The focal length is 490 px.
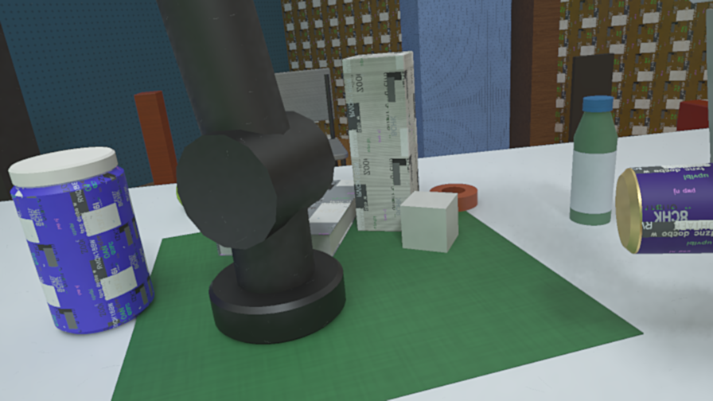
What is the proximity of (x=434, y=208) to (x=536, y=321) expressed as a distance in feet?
0.536

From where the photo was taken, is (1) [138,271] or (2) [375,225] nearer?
(1) [138,271]

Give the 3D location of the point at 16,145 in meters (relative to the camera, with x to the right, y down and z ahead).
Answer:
(-1.181, -0.189, 1.705)

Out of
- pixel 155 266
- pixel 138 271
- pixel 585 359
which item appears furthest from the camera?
pixel 155 266

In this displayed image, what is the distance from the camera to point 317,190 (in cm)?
41.6

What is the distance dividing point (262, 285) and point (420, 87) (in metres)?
1.649

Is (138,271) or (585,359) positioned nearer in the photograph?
(585,359)

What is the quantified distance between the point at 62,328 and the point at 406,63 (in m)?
0.426

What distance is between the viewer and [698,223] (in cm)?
26.9

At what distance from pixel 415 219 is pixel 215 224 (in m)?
0.230

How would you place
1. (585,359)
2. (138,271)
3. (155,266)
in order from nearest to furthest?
(585,359)
(138,271)
(155,266)

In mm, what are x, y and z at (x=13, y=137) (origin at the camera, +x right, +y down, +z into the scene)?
(-1184, -219, 1697)

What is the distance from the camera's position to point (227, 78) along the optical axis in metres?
0.357

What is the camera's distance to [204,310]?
0.458m

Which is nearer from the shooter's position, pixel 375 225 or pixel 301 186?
pixel 301 186

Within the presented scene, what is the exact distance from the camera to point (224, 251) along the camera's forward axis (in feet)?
1.883

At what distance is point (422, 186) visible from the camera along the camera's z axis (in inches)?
29.91

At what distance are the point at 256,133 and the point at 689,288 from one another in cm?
38.9

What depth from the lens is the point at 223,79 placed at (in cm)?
35.7

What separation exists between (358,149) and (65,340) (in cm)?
34.7

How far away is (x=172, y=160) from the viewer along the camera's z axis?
240.6 centimetres

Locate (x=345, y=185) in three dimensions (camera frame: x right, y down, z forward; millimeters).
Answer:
(-15, -21, 699)

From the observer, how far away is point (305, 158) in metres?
0.392
